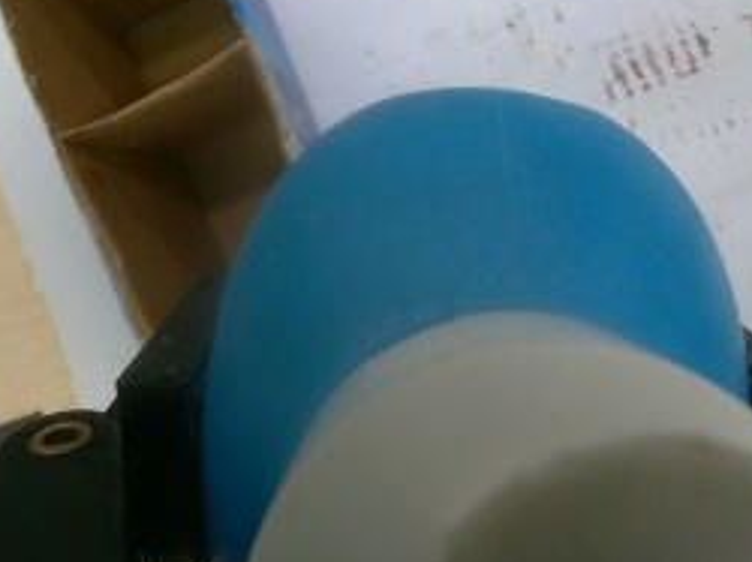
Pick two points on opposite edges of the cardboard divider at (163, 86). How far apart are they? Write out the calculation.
Actual span ≈ 9.9 cm
Opposite edges: (49, 130), (251, 53)
Apparent span = √((251 - 49)² + (130 - 53)²) = 216 px
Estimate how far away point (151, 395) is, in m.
0.087
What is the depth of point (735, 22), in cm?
41.9
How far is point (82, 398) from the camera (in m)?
0.476
